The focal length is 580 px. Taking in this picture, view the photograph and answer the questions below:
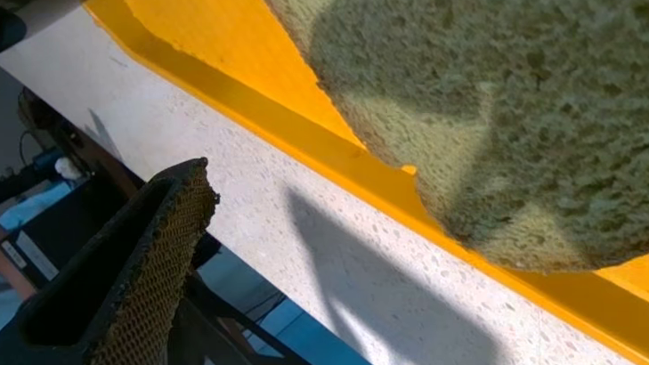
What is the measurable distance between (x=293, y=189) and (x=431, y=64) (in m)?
0.192

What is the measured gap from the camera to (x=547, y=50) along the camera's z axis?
3.14 inches

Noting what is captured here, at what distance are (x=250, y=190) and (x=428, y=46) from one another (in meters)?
0.244

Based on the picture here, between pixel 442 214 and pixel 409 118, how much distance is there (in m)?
0.023

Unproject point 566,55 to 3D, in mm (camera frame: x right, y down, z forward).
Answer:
(33, -17, 78)

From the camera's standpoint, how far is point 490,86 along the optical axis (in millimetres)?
91

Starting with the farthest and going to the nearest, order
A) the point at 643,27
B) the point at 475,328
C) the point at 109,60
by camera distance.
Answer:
the point at 109,60
the point at 475,328
the point at 643,27

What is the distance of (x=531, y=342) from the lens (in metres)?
0.203

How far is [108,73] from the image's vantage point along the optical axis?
0.413m

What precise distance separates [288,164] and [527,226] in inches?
7.01

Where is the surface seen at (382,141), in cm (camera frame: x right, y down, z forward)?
(1.3, -0.8, 12.2)

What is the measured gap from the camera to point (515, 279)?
0.164 meters

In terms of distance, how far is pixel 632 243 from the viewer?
0.288 ft

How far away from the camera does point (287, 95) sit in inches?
8.99

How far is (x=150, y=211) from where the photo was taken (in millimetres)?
110

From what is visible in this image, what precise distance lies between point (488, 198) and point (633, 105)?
0.036 m

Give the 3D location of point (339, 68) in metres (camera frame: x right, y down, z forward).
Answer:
(0.003, -0.022, 0.116)

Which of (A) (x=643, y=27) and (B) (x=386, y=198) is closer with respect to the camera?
(A) (x=643, y=27)

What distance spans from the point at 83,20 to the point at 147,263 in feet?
1.093

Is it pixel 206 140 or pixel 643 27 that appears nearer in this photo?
pixel 643 27

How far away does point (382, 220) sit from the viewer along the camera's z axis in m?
0.234

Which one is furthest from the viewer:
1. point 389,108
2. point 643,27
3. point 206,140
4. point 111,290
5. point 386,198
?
point 206,140

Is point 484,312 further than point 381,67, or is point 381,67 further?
point 484,312
